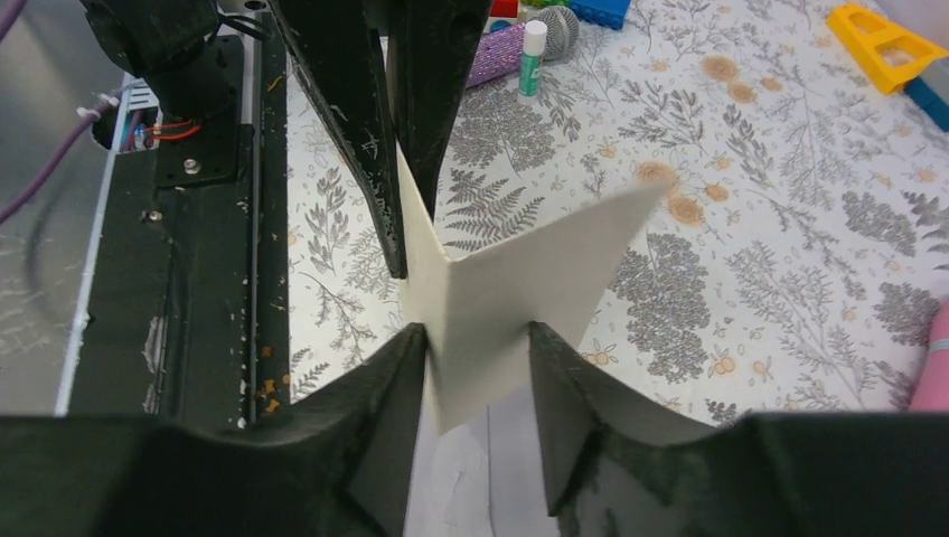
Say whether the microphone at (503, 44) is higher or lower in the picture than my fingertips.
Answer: higher
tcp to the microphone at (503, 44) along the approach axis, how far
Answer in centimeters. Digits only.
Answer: 39.7
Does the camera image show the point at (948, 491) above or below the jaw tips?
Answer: below
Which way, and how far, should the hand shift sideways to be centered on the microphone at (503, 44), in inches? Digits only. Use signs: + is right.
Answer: +0.9
